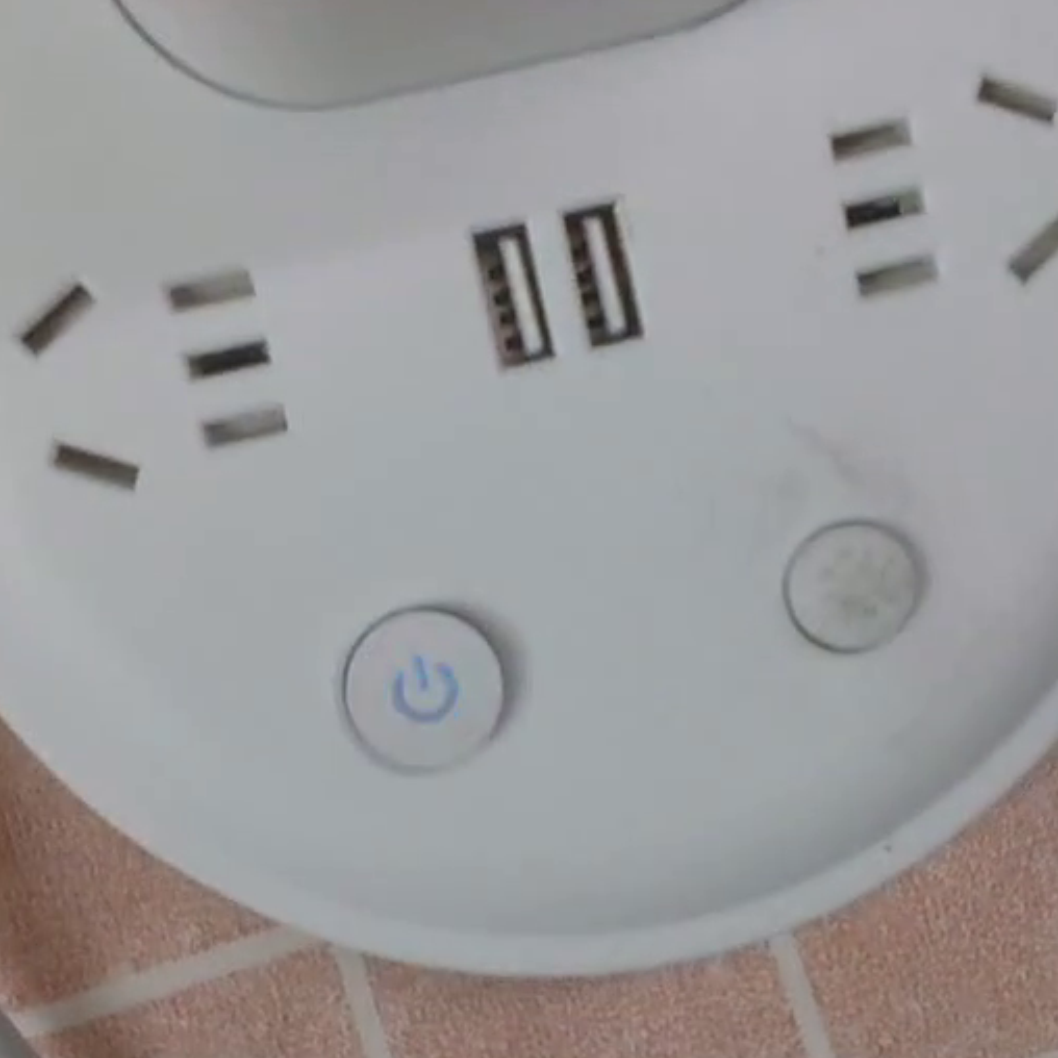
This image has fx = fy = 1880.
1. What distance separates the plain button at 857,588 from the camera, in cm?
18.1 centimetres.
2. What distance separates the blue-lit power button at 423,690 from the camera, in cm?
17.8 centimetres.
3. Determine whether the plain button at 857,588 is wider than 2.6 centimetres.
No.
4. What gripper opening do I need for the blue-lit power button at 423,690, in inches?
0.6 inches.
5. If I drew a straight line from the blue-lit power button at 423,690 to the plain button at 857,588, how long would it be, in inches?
1.7 inches.
